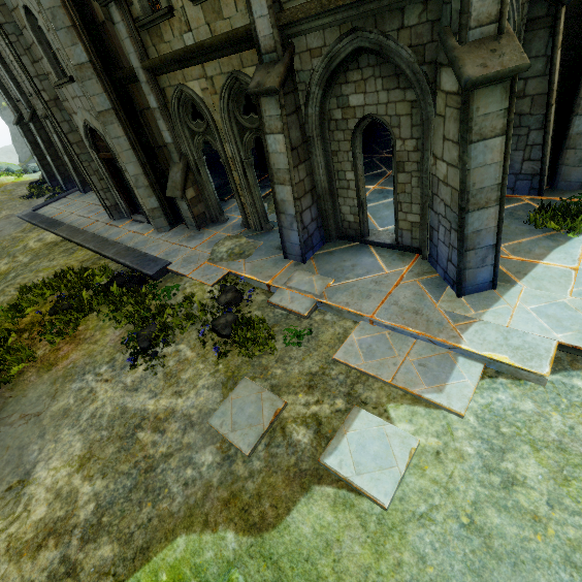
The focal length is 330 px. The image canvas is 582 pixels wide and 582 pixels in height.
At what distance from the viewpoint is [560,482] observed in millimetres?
4057

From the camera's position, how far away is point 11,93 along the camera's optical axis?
782 inches

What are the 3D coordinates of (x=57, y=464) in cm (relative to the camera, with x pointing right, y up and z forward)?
(-424, -314, 587)

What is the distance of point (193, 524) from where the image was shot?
465 centimetres

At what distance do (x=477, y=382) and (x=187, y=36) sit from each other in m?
9.37

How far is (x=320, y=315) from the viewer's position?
711 cm

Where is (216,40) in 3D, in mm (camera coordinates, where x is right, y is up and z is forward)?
(-1599, 5325, 6869)

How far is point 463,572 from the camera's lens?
11.9 ft

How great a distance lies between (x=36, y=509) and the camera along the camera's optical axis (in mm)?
5311

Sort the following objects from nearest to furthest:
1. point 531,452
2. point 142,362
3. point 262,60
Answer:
1. point 531,452
2. point 262,60
3. point 142,362

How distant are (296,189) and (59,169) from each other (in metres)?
21.0

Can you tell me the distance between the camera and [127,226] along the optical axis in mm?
13524

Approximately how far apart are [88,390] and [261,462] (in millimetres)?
4578

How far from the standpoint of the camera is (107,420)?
6407 mm

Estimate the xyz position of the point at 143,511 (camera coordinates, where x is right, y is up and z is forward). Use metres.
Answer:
(-2.22, -3.31, 4.95)

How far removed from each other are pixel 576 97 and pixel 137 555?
11872 mm

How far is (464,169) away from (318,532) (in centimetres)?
544

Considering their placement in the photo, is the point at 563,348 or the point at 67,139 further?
the point at 67,139

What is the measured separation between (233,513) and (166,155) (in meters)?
10.7

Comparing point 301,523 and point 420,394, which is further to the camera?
point 420,394

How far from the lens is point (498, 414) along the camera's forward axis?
15.7 feet

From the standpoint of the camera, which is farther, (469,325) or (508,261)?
(508,261)

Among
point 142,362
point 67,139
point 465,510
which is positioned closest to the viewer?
point 465,510
